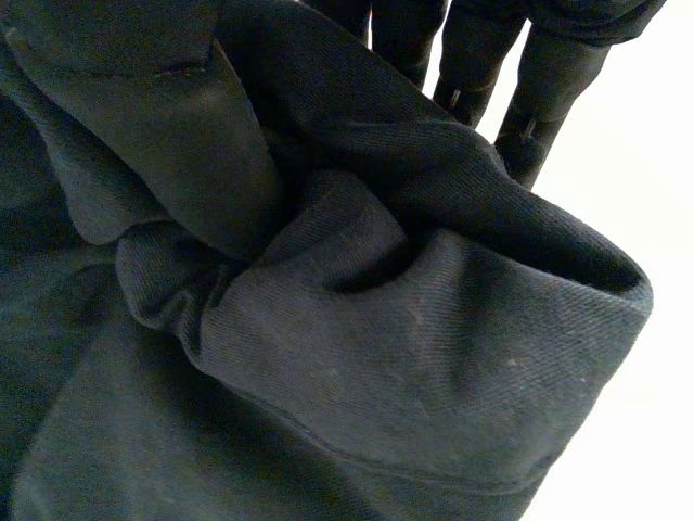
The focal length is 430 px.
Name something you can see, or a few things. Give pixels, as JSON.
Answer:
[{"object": "dark cloth", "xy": [358, 357]}]

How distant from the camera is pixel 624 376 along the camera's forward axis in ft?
1.585
